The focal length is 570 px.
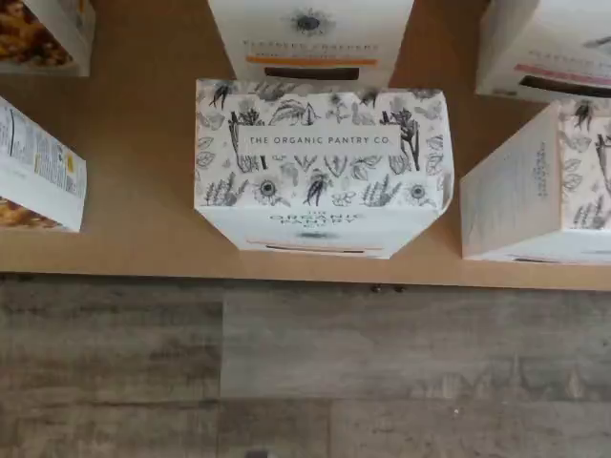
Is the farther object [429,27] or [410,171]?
[429,27]

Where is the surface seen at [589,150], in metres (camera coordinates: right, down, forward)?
(0.131, -0.042, 0.276)

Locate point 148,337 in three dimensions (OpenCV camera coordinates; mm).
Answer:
(-147, 87, 513)

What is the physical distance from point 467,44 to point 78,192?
333mm

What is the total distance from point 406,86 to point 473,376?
257 millimetres

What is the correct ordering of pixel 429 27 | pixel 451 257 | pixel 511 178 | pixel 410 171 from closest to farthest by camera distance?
pixel 410 171
pixel 511 178
pixel 451 257
pixel 429 27

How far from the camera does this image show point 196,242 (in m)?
0.453

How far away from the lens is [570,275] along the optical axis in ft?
1.478

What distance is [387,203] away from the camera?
0.274m

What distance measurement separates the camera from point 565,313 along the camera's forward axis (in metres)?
0.518

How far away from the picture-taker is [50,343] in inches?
20.14

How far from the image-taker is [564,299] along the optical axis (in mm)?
520

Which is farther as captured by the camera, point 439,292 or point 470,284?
point 439,292

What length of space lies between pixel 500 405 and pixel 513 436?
2.7 cm

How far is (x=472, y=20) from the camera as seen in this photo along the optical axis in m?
0.484

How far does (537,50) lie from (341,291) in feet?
0.829

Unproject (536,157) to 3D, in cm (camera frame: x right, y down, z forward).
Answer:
(11.7, -4.3, 30.3)

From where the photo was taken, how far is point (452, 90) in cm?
47.3

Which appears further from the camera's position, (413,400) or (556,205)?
(413,400)

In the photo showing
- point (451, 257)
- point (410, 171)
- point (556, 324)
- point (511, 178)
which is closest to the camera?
point (410, 171)

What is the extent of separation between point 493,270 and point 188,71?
0.961 ft

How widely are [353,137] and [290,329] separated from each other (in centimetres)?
27.9

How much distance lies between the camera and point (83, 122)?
466mm
